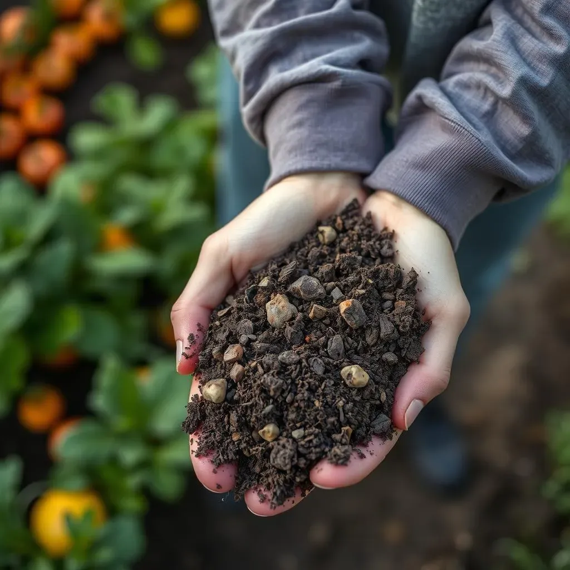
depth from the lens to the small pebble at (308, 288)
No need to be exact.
59 centimetres.
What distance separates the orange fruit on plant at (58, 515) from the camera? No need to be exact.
83 centimetres.
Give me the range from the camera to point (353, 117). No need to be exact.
61 centimetres.
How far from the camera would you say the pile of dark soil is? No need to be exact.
57 centimetres.
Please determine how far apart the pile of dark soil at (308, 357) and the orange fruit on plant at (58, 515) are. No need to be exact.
37 centimetres.
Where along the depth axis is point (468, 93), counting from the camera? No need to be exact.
58 centimetres.
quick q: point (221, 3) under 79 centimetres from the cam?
Yep.
